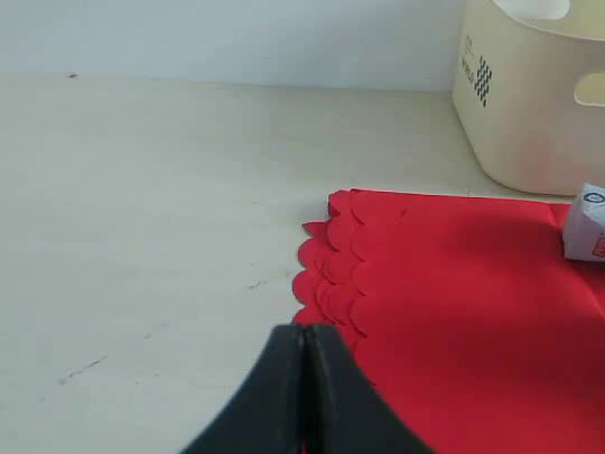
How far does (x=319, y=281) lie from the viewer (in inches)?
15.01

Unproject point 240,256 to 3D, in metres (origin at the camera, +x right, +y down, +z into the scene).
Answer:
(-0.046, 0.021, 0.404)

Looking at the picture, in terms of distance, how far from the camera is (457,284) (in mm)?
381

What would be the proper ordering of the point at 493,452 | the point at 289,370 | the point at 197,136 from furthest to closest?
the point at 197,136 → the point at 493,452 → the point at 289,370

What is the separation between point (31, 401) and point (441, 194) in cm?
34.3

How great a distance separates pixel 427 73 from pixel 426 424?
1.513 feet

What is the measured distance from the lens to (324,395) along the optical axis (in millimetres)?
87

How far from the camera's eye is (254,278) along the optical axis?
0.38 metres

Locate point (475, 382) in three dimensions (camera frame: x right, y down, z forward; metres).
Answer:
(0.098, 0.088, 0.316)

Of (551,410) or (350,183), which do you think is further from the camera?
(350,183)

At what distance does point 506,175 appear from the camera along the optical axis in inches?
19.17

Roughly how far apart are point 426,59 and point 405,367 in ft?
1.40

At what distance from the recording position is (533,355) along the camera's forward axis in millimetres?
333

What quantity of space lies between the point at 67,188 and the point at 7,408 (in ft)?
0.71

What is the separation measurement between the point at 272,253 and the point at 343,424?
1.083 ft

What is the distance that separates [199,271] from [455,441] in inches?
7.80

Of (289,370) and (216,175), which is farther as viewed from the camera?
(216,175)

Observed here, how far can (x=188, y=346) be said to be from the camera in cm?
33.4

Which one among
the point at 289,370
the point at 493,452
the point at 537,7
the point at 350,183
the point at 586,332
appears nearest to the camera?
the point at 289,370

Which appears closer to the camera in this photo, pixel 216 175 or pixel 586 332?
pixel 586 332

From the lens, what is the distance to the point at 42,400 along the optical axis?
0.30 metres

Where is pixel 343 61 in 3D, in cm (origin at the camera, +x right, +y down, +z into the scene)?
(4.8, -19.3, 64.0)

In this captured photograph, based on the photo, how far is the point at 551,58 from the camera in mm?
412
